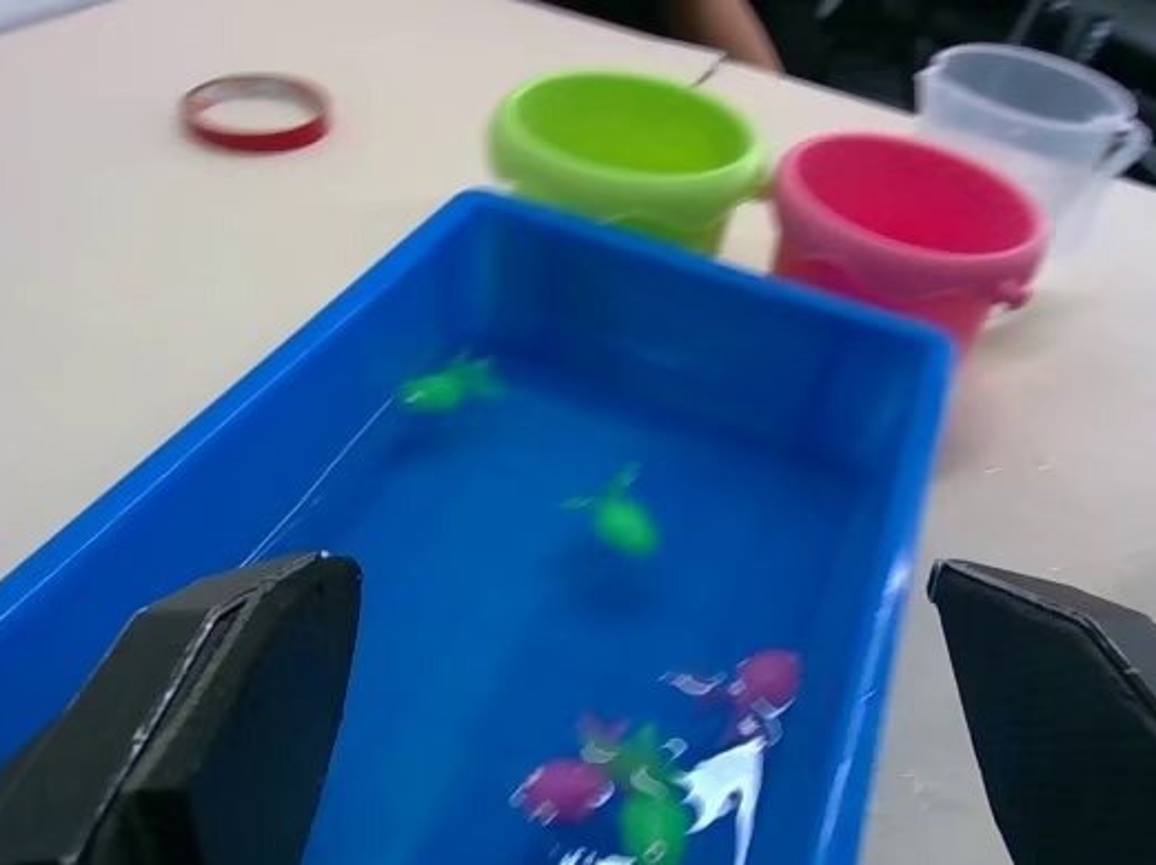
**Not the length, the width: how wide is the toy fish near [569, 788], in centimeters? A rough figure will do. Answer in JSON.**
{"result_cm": 2}

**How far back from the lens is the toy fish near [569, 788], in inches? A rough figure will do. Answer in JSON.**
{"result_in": 9}

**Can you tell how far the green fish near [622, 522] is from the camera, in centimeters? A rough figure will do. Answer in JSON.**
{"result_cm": 30}

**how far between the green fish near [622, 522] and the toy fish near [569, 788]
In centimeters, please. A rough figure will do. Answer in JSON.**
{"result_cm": 10}

